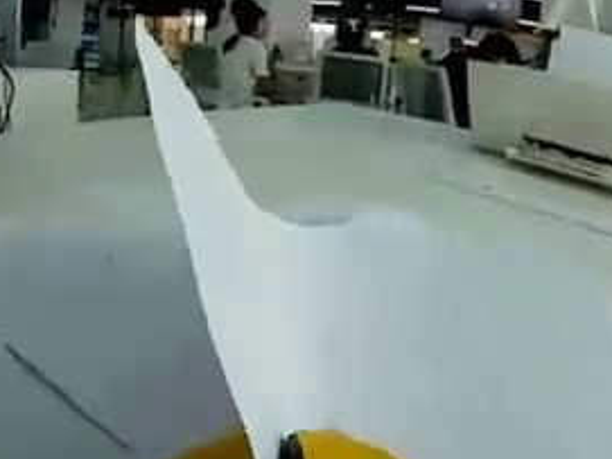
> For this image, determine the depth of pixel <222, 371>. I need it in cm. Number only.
16
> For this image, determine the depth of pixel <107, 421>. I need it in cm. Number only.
13
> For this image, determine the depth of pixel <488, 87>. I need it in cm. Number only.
69
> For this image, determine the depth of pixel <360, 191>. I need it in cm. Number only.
41
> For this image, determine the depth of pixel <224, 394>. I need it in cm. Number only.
15
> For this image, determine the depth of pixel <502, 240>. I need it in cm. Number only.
33
